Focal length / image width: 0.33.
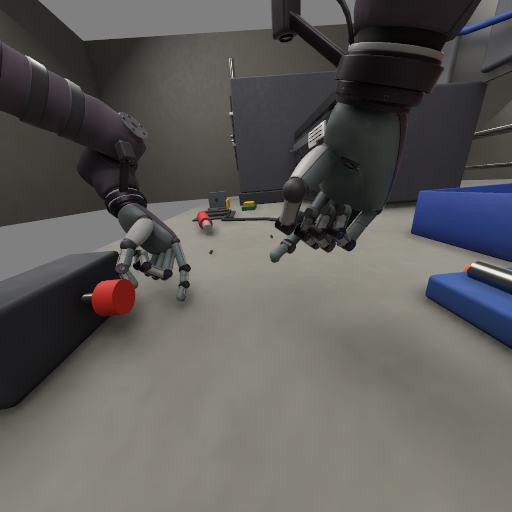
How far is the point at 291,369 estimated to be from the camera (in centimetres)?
20.1

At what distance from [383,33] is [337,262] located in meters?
0.384

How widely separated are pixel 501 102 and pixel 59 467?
185.99 inches

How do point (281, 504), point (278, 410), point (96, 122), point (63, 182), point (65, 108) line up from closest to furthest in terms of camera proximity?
point (281, 504), point (278, 410), point (65, 108), point (96, 122), point (63, 182)

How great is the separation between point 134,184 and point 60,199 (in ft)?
10.518

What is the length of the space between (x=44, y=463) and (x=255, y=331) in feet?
0.663

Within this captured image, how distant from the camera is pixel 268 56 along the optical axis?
3.311 m

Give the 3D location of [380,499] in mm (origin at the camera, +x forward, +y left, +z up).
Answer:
(116, -75, -147)

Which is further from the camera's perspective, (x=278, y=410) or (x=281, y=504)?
(x=278, y=410)

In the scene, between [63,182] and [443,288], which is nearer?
[443,288]

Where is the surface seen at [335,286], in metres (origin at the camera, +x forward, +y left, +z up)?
(0.349, -0.144, -0.055)

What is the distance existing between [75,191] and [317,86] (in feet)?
10.874

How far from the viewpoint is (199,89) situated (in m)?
3.415

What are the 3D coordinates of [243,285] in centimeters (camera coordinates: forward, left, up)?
(37.9, 2.5, -5.8)

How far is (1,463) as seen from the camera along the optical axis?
14.6 centimetres

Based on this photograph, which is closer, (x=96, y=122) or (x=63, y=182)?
(x=96, y=122)

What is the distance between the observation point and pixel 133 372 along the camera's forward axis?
0.212 m

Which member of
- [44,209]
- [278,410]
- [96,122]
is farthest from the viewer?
[44,209]

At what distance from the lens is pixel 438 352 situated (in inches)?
8.12

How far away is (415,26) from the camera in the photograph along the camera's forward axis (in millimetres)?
104

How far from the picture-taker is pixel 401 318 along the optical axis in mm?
259

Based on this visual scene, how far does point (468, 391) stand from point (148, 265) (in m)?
0.403

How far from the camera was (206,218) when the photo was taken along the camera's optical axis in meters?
0.847
